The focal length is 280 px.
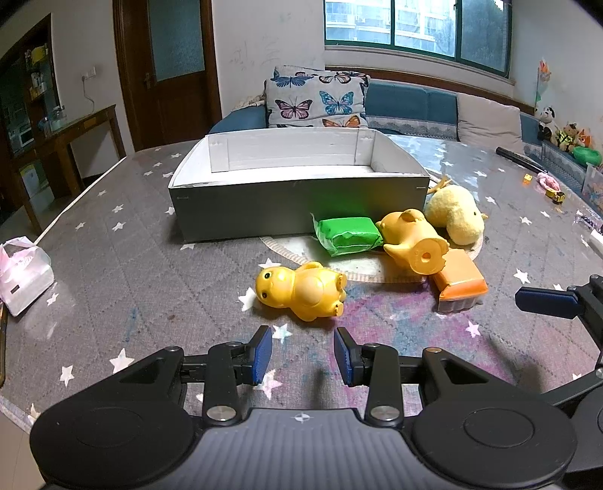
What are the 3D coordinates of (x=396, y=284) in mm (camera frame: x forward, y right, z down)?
(245, 84, 18)

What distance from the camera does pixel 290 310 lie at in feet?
0.745

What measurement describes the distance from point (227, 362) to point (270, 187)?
0.660ft

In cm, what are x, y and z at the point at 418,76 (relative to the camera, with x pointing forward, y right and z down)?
(178.3, 95.2, -156.1)

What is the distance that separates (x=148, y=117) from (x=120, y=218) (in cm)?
227.0

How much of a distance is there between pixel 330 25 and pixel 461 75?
130.1 cm

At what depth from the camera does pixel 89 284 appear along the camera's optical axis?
0.253m

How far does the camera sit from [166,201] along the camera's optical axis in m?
0.382

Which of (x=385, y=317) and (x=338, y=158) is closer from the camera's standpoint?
(x=385, y=317)

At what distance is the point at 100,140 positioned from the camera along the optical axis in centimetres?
183.1

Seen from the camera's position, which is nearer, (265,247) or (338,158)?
(265,247)

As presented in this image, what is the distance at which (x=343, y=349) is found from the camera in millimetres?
113

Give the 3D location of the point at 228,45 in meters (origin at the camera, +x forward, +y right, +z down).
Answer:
(1.483, -0.536, -1.563)

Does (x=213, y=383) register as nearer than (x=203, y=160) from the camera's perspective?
Yes

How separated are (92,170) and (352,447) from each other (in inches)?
118.29

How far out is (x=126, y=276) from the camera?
0.853ft

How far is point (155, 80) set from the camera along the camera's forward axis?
1.794 metres

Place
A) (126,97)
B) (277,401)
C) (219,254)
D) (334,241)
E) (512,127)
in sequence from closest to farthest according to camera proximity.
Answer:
(277,401) → (334,241) → (219,254) → (512,127) → (126,97)

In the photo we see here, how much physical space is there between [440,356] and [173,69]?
265.1 centimetres

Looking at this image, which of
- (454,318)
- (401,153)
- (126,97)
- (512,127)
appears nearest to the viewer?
(454,318)

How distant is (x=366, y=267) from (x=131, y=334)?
22.6 centimetres

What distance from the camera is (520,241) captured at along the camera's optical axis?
0.952 feet

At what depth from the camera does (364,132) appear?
1.322 ft
